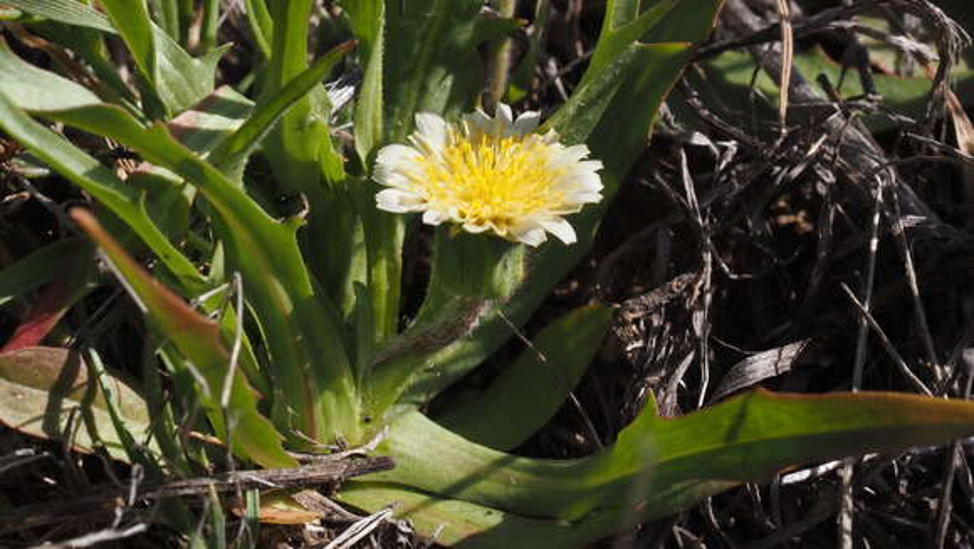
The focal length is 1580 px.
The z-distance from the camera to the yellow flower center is 0.19 m.
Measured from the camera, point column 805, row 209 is 0.24 m away.
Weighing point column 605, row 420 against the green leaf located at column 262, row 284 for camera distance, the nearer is the green leaf located at column 262, row 284.
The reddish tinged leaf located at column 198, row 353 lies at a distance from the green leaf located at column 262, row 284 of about 0.02 m.
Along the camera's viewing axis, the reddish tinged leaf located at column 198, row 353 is 0.17 m out.
